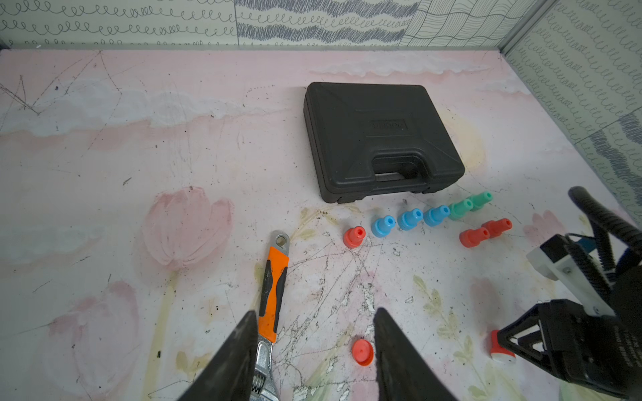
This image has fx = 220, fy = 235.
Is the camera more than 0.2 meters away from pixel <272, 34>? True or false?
True.

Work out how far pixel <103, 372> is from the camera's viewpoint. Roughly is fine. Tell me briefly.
0.23 meters or so.

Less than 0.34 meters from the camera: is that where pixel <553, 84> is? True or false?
False.

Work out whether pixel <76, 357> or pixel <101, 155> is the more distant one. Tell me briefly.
Pixel <101, 155> is deeper.

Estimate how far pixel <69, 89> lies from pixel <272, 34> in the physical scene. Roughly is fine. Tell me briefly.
I get 0.36 meters.

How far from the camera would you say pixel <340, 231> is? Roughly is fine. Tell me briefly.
Pixel <340, 231> sits about 0.34 meters away.

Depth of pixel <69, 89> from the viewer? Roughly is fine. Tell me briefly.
Roughly 0.35 meters.

